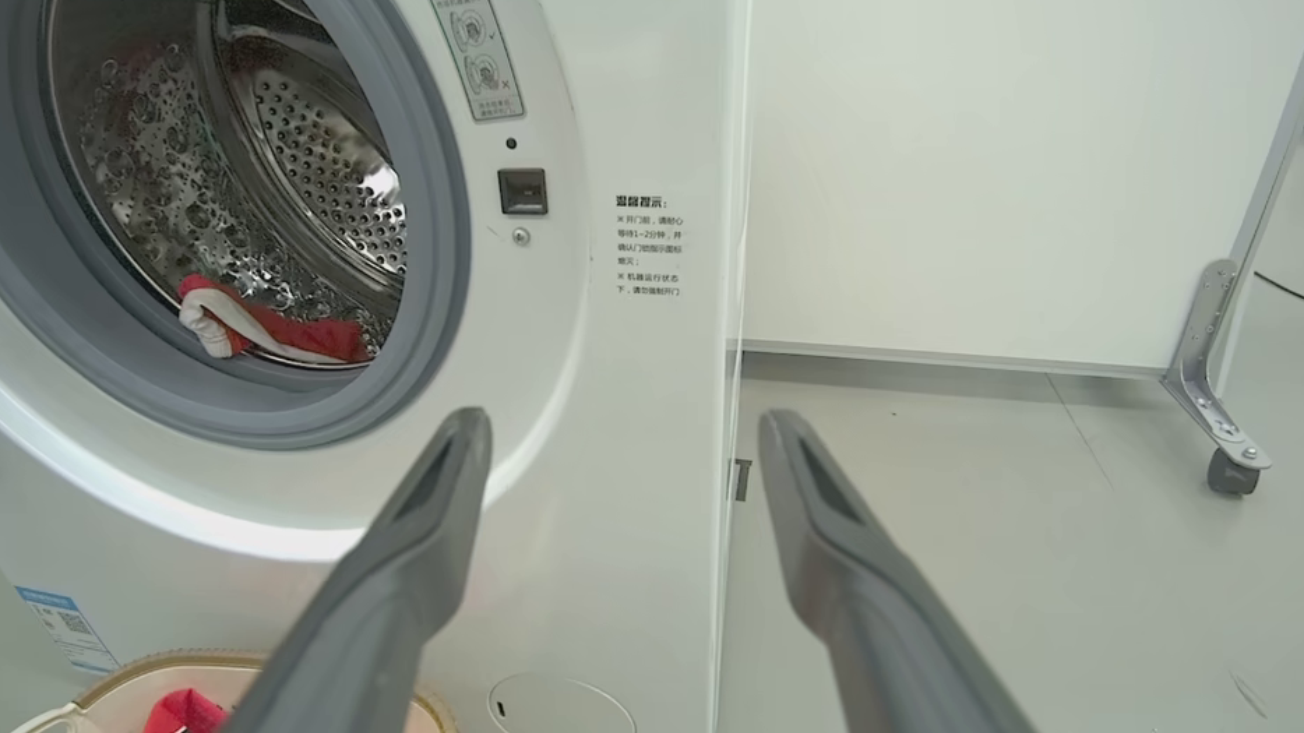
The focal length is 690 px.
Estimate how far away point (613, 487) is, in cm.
37.4
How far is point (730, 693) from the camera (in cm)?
60.7
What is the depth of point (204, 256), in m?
0.663
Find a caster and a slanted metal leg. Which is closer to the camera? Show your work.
Caster: at (1233, 480), depth ≈ 77.5 cm
Slanted metal leg: at (1190, 372), depth ≈ 86.8 cm
Comparison: 77.5 < 86.8
Closer: caster
